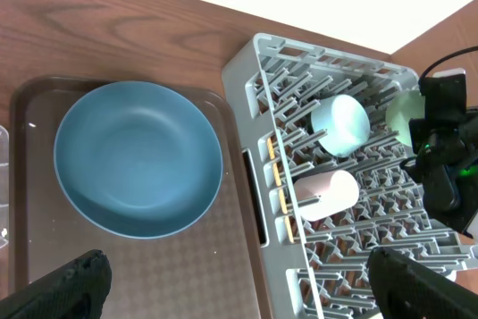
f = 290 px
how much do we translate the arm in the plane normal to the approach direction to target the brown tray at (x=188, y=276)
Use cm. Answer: left by 6.5, down by 23.4
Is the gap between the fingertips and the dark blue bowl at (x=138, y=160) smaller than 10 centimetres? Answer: No
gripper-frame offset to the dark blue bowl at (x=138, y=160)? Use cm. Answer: left by 13.4, down by 10.1, forward by 28.5
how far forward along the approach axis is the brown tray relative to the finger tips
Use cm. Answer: 20.7
